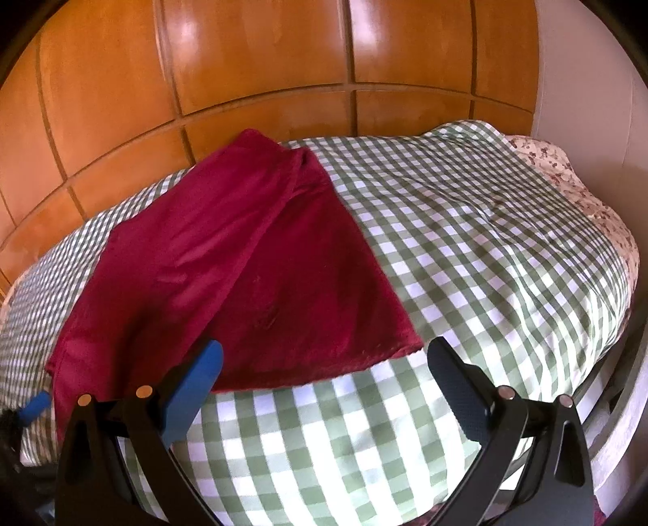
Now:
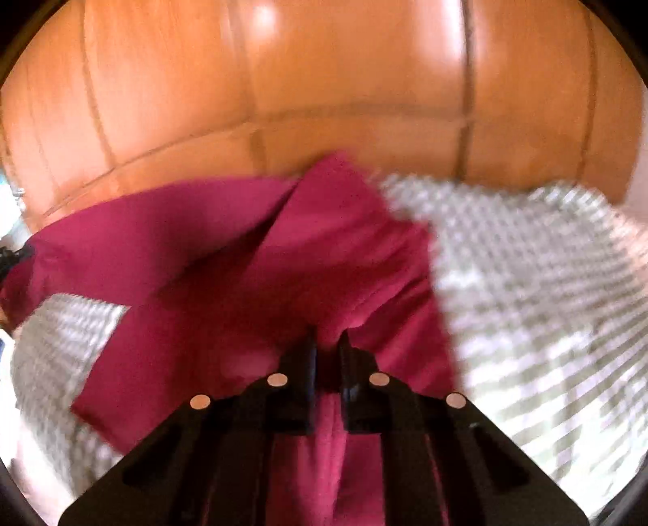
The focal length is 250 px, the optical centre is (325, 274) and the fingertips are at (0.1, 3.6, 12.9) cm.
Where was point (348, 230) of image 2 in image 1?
[252, 173]
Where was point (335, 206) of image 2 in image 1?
[242, 161]
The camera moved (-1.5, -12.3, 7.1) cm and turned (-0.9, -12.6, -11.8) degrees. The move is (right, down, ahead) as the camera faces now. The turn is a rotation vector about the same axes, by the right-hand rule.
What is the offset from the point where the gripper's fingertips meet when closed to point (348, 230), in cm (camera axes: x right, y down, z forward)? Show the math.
Same point in image 1: (252, 173)
Lens distortion: too large to triangulate
Estimated depth ≈ 26.8 cm
Right of the camera ≈ 2.6 cm
Down from the camera ≈ -4.8 cm
From the fingertips = (right, down, depth) - fingertips = (2.6, -4.8, 26.8) - (0.1, 3.6, 12.9) = (2.5, -8.4, 13.9) cm
Would closing now pinch that exact spot? no
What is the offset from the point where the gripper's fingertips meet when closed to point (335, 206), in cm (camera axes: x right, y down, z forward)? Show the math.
Same point in image 1: (242, 161)
Lens distortion: too large to triangulate
Estimated depth ≈ 29.0 cm
Right of the camera ≈ 1.2 cm
Down from the camera ≈ -8.1 cm
From the fingertips = (right, down, depth) - fingertips = (1.2, -8.1, 29.0) - (0.1, 3.6, 12.9) = (1.1, -11.7, 16.1) cm
Would closing now pinch that exact spot? no
